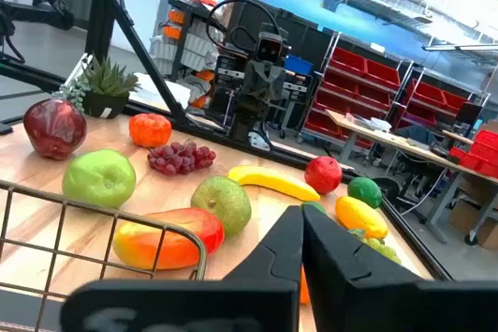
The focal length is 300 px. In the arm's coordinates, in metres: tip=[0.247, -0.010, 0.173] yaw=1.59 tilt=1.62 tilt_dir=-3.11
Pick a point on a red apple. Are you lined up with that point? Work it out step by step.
Red apple: at (55, 126)
Where the gripper would land, going straight down: below the image
Gap right in the image ~ -0.280 m
Gap up in the image ~ 0.308 m
Image right, in the arm's axes = (cos(yaw), sin(yaw)) = (cos(1.59), sin(1.59)) = (-0.019, 1.000)
Image up, in the arm's axes = (-sin(yaw), cos(yaw)) = (-1.000, -0.019)
Move = gap right * image right + gap up * image up = -0.280 * (-0.019, 1.000) + 0.308 * (-1.000, -0.019) = (-0.303, -0.286) m
New position = tip + move = (0.247, -0.010) + (-0.303, -0.286) = (-0.056, -0.296) m
Distance to move = sqrt((-0.303)**2 + (-0.286)**2) = 0.417 m
Lined up (within 0.02 m)? 0.417 >= 0.02, so no
